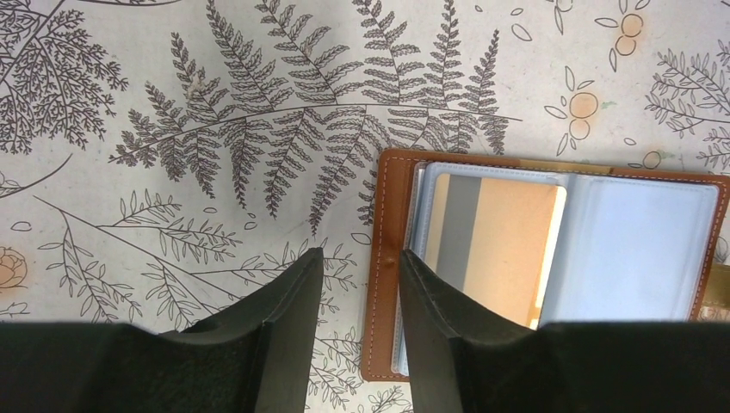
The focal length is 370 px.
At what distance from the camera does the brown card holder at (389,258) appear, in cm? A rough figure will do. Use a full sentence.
Relative to the camera, the brown card holder at (389,258) sits at a depth of 16 centimeters.

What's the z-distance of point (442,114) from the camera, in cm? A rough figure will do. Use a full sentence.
In this image, the depth of point (442,114) is roughly 15 centimeters.

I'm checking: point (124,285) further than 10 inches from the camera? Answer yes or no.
No.

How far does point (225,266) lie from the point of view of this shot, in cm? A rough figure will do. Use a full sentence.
The estimated depth of point (225,266) from the camera is 15 centimeters.

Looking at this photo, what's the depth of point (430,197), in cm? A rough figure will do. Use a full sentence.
The camera is separated from point (430,197) by 16 centimeters.

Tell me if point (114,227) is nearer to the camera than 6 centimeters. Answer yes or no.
No.

